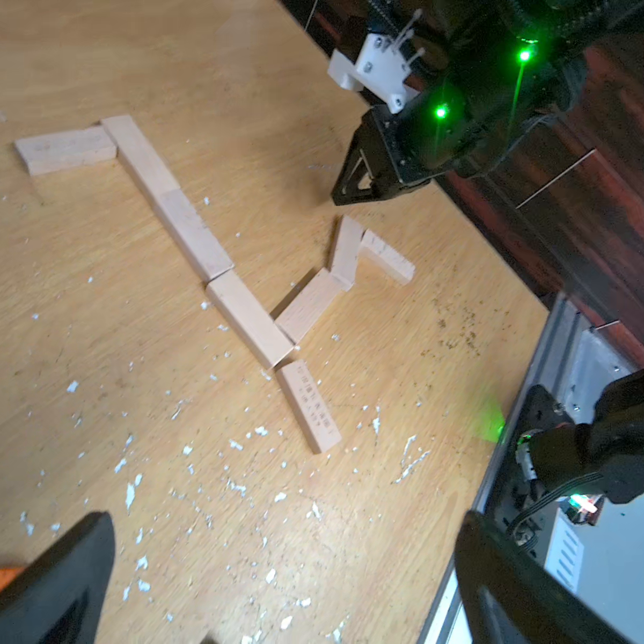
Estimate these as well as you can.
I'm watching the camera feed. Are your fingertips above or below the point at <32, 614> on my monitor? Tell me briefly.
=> In the picture, the fingertips are above the point at <32, 614>.
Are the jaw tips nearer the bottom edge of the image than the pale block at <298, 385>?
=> Yes.
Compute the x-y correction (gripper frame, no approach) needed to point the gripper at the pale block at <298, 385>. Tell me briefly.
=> You'd move 1.9 centimetres right and 9.9 centimetres down.
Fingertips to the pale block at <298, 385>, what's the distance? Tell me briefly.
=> It's 22.3 centimetres.
